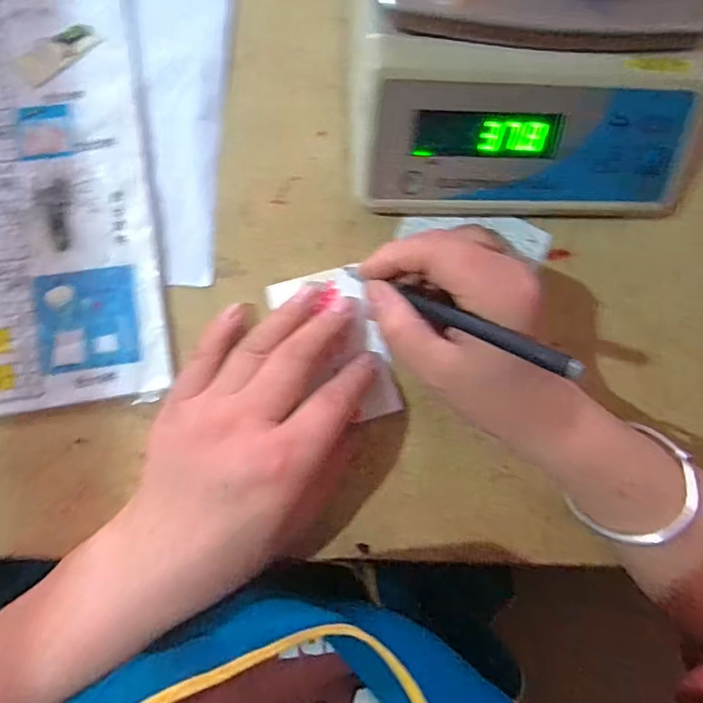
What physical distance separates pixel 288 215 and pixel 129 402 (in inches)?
5.47

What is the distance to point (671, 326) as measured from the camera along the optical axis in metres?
0.367

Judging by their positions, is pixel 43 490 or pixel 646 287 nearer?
pixel 43 490

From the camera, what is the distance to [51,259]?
273mm

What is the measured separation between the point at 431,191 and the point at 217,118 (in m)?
0.131

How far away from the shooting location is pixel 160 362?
0.292 metres

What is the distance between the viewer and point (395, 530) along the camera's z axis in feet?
1.104

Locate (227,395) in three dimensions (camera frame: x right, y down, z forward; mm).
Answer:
(-64, 19, 269)

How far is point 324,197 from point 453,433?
16.1 centimetres

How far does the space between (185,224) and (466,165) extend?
0.162m

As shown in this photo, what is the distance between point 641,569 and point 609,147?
23.6 cm

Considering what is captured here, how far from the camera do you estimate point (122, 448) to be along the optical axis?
29.7 cm

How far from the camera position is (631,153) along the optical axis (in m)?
0.299

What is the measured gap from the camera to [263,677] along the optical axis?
0.275m

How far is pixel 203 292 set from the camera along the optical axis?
295mm

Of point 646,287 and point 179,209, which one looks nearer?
point 179,209

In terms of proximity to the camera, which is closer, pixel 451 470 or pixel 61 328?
pixel 61 328

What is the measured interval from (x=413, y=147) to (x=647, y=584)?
276mm

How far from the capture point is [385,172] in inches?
10.83

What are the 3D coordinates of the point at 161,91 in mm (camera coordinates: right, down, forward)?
(-110, -150, 275)

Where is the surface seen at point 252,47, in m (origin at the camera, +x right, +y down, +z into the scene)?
(-0.059, -0.181, 0.283)
